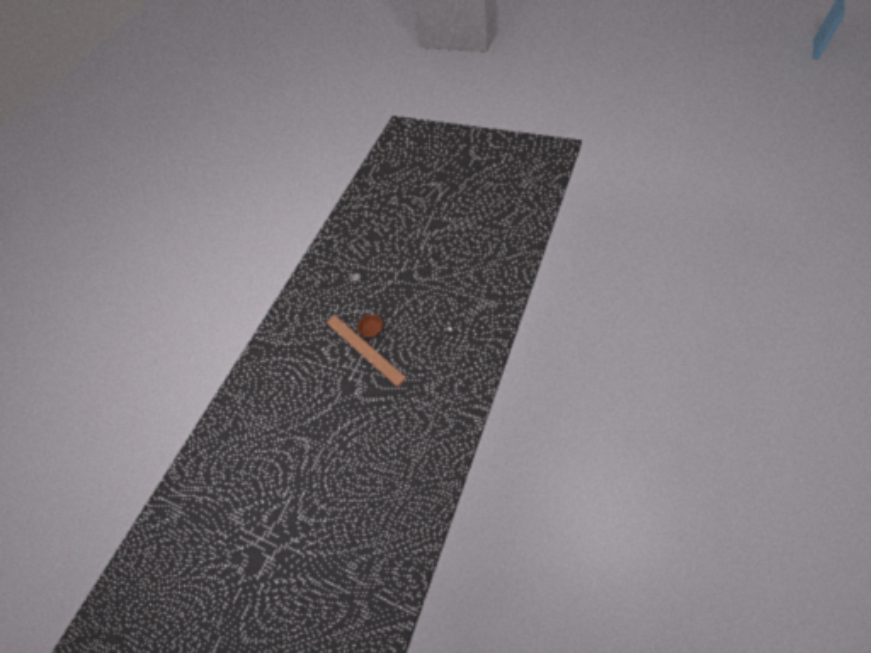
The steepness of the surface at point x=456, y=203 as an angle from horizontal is 0 deg.
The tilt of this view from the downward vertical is 30 deg.
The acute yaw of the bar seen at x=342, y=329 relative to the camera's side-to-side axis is 44 deg.
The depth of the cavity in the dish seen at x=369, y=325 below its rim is 0.6 inches.
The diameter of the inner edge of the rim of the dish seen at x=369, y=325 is 2.5 inches.
